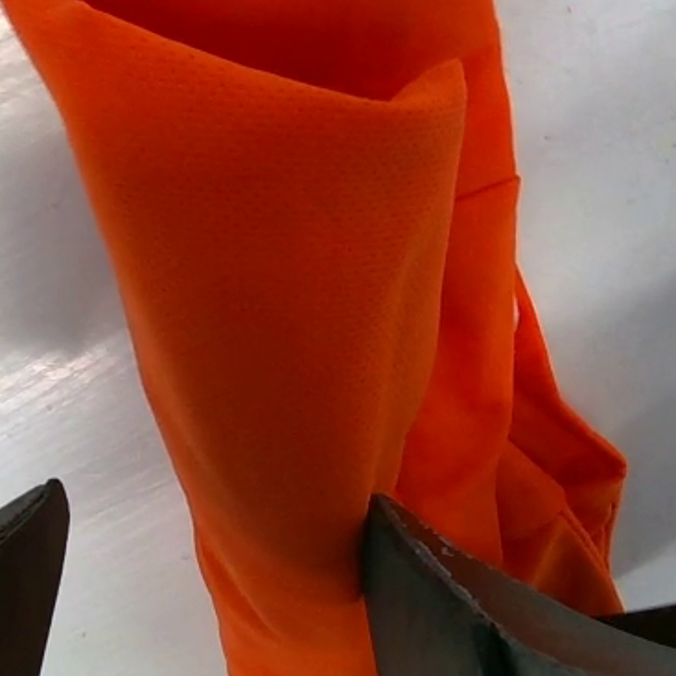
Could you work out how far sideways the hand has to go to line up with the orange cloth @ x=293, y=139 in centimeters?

right 1.4 cm

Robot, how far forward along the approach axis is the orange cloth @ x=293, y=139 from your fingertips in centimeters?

2.0 cm

